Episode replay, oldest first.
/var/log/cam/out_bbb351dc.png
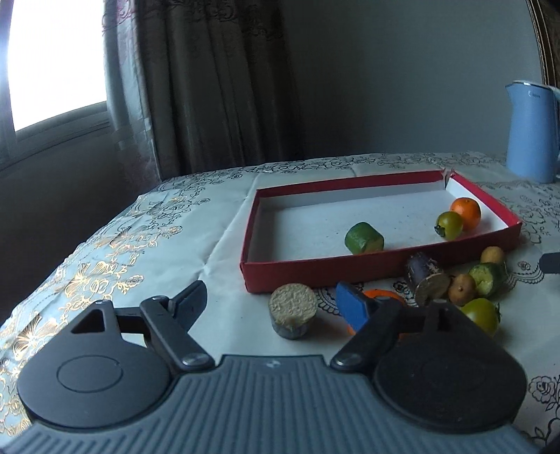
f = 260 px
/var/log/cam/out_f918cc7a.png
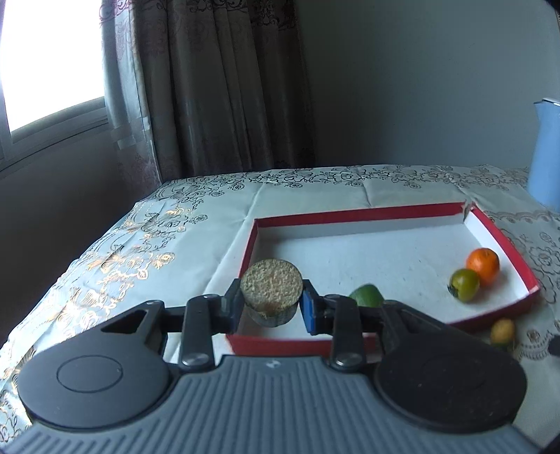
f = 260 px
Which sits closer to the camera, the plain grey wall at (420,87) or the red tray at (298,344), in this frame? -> the red tray
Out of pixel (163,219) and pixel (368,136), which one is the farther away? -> pixel (368,136)
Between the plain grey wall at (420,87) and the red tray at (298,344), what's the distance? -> roughly 1.113 meters
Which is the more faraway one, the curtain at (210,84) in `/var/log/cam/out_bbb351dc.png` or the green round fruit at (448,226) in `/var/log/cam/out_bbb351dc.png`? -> the curtain
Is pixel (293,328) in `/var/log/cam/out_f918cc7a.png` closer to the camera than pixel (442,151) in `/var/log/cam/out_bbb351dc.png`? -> yes
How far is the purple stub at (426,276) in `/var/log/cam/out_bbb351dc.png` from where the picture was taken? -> roughly 0.172 meters
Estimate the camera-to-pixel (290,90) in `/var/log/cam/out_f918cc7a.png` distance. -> roughly 1.091 meters
